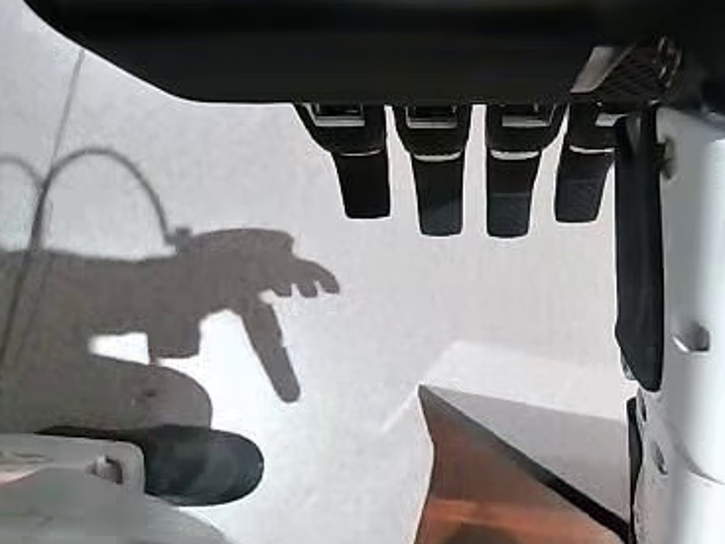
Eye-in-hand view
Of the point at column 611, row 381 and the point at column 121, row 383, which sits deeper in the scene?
the point at column 611, row 381
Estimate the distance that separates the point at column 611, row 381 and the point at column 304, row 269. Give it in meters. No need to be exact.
0.39 meters
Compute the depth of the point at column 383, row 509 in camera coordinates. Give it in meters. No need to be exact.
0.65 meters
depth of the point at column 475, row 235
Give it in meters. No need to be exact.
0.71 meters
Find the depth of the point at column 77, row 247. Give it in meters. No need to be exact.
0.62 meters
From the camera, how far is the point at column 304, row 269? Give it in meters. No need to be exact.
0.66 meters
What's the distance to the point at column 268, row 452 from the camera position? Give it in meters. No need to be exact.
0.63 meters
